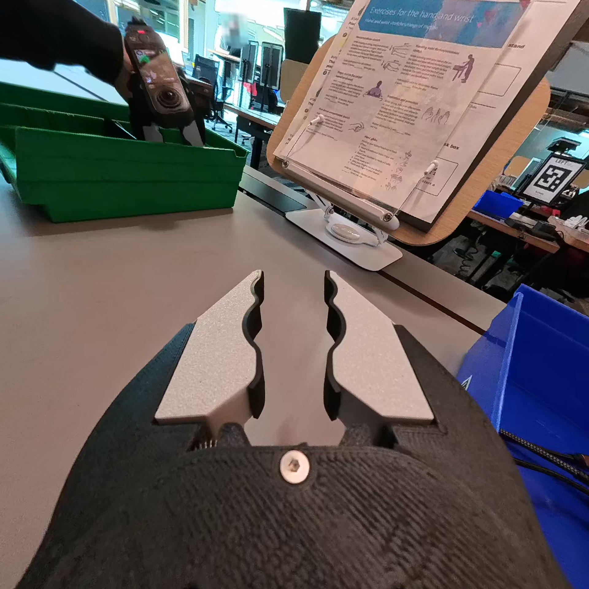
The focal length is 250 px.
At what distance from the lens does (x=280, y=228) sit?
467mm

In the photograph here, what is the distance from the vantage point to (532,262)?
1.57 metres

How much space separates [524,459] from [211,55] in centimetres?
706.3

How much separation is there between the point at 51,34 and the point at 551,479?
649 millimetres

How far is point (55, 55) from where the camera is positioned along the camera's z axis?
0.28 meters

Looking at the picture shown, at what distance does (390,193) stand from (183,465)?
0.38m

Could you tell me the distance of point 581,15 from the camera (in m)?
0.28

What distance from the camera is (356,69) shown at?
378mm

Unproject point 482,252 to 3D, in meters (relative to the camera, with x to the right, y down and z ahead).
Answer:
(2.471, -0.558, 3.245)

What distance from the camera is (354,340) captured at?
0.09m

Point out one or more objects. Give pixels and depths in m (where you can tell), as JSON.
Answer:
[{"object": "grey table", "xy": [95, 286], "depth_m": 0.242}, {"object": "green bin", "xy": [127, 178], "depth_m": 0.315}, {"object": "blue bin", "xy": [541, 366], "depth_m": 0.280}, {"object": "braided cable", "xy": [541, 452]}, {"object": "document stand", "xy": [398, 111], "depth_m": 0.349}]

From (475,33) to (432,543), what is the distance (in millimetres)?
508

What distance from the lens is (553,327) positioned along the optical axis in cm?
26.7

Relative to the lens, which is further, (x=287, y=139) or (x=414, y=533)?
(x=287, y=139)

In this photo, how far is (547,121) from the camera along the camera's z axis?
4.87m

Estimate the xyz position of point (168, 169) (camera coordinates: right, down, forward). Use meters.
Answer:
(-0.174, -0.173, 0.343)

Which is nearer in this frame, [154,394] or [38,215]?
[154,394]

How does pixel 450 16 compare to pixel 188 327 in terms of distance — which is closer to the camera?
pixel 188 327
